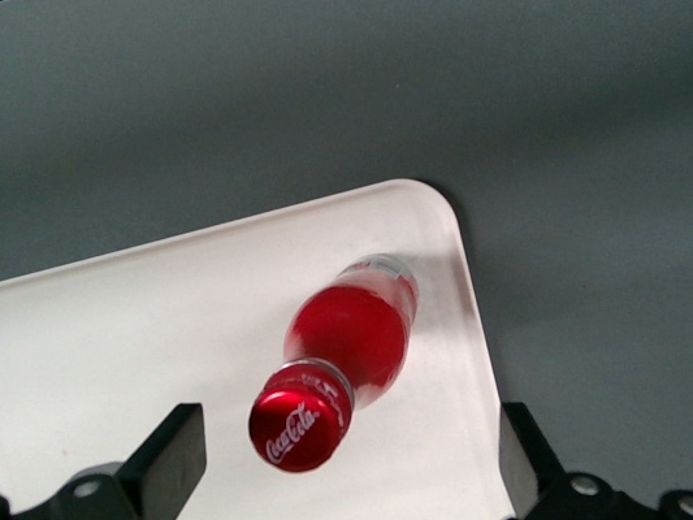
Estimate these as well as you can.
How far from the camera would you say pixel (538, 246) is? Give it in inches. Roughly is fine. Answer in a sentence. The distance between the lens and pixel (538, 246) is 12 in.
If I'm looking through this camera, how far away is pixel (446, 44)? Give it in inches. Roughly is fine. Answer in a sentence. The z-distance from the camera to pixel (446, 44) is 11 in.
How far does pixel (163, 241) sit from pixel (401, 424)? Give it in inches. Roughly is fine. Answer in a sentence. Between pixel (401, 424) and pixel (163, 241), the distance is 8 in.
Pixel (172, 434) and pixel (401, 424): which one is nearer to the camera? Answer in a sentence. Between pixel (172, 434) and pixel (401, 424), the one that comes first in depth is pixel (172, 434).
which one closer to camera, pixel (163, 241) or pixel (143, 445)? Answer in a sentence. Weighing pixel (163, 241) against pixel (143, 445) for camera distance, the nearer is pixel (143, 445).
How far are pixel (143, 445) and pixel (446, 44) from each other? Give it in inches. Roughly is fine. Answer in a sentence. Measured in 3D, the distance from pixel (143, 445) to pixel (446, 44) is 10 in.
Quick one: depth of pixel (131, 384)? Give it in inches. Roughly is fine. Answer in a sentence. The camera depth at pixel (131, 384) is 14 in.
